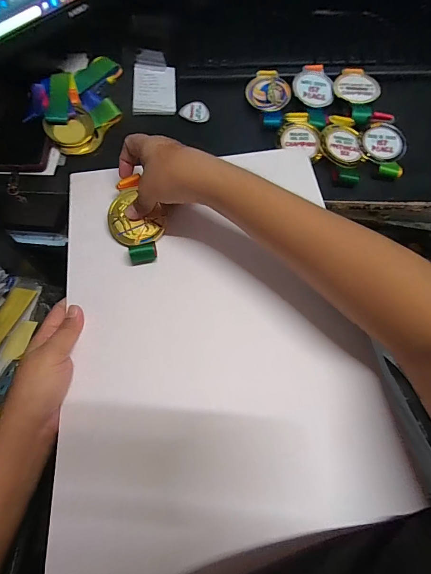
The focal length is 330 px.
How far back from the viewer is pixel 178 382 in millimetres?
313

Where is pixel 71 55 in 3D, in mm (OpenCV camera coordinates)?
(-218, -352, 498)

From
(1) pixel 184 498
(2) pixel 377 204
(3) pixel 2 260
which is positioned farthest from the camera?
(3) pixel 2 260

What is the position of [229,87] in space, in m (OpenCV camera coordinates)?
(0.021, -0.294, 0.484)

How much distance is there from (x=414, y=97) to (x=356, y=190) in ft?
0.78

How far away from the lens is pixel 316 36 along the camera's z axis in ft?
1.65

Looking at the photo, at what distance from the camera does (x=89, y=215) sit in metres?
0.38

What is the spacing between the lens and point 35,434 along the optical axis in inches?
10.89

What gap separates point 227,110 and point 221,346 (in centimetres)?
34.7

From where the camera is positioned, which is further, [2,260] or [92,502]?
[2,260]

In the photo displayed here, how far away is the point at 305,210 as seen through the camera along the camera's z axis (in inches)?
10.52

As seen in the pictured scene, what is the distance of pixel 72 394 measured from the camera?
0.30m

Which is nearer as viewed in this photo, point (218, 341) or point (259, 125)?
point (218, 341)

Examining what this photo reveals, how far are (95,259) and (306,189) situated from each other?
0.26 m

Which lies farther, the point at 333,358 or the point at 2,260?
the point at 2,260

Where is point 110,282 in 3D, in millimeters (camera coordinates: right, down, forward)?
(-112, -5, 350)

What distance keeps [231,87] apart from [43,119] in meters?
0.27

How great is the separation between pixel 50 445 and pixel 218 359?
16.6 centimetres

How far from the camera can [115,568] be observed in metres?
0.24

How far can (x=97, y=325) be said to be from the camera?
32.9 centimetres

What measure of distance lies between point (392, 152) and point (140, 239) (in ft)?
1.10

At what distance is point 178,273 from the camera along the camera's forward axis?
35.4cm

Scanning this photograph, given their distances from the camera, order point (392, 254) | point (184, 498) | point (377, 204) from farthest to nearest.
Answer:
point (377, 204) > point (184, 498) > point (392, 254)
